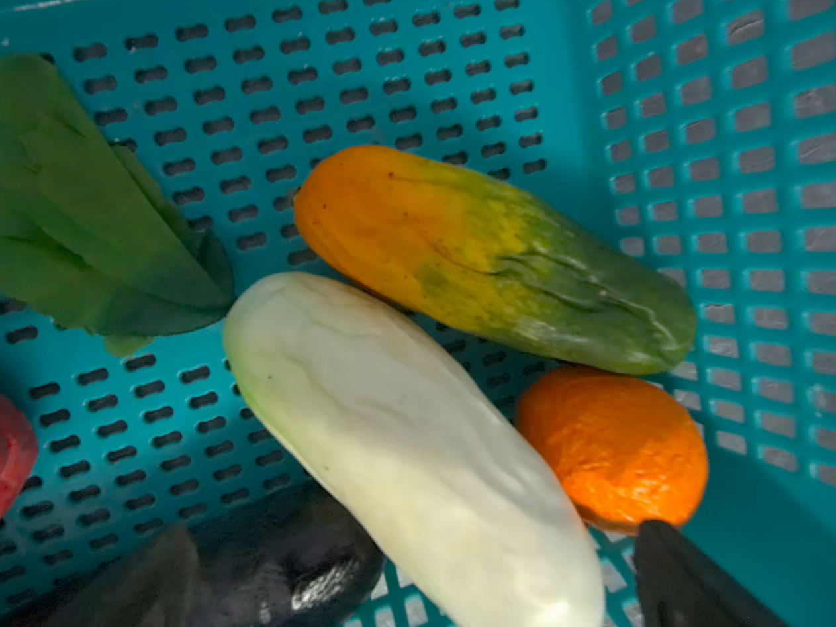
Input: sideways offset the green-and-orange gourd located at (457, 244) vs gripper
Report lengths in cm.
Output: right by 1.5
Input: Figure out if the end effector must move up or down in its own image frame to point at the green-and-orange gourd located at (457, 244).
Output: up
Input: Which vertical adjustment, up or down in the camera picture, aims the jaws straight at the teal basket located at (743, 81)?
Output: up
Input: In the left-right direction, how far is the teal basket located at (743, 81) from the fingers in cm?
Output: right by 9.2
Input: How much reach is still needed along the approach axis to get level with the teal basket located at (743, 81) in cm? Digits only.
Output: 6.9
